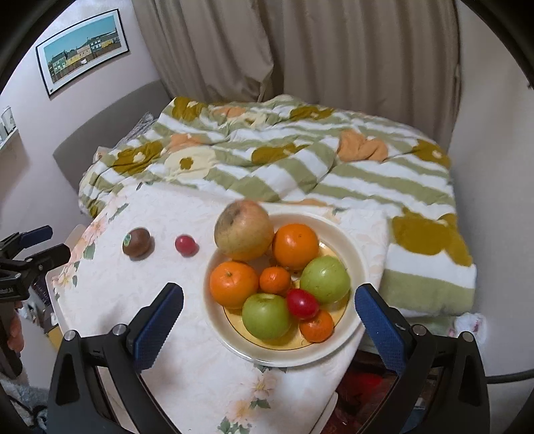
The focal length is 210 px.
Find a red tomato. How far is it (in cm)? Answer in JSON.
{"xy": [303, 305], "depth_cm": 17.8}
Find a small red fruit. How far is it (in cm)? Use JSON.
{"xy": [184, 243], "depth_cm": 29.3}
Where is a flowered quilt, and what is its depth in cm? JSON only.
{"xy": [284, 148], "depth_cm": 73.2}
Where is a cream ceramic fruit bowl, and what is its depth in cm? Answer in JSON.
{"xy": [329, 232], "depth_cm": 26.3}
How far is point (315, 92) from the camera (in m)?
1.110
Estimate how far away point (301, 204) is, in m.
0.559
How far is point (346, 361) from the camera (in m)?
0.170
